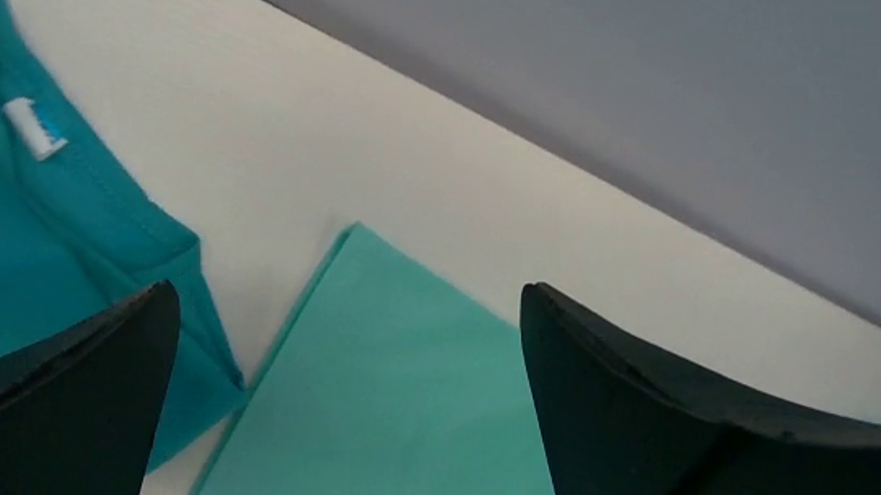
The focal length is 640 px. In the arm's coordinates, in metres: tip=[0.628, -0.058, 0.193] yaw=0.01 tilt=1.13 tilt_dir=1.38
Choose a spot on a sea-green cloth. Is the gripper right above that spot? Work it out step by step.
Sea-green cloth: pixel (378, 476)
Spot straight below the gripper: (227, 324)
Offset right in the picture ≈ 0.078 m
Offset up in the picture ≈ -0.072 m
Picture right, in the arm's axes = (cos(yaw), sin(yaw)) = (cos(0.01), sin(0.01)) = (1.000, 0.010)
Picture up, in the arm's axes = (-sin(yaw), cos(yaw)) = (-0.010, 1.000)
Move = offset right · picture right + offset up · picture up = 0.078 · (1.000, 0.010) + (-0.072) · (-0.010, 1.000) = (0.079, -0.071) m
Target = tip + move = (0.628, -0.058) + (0.079, -0.071) = (0.707, -0.129) m
Length of the move = √(0.079² + (-0.071)²) = 0.106 m
Lined up (within 0.02 m)? 0.106 ≥ 0.02, so no
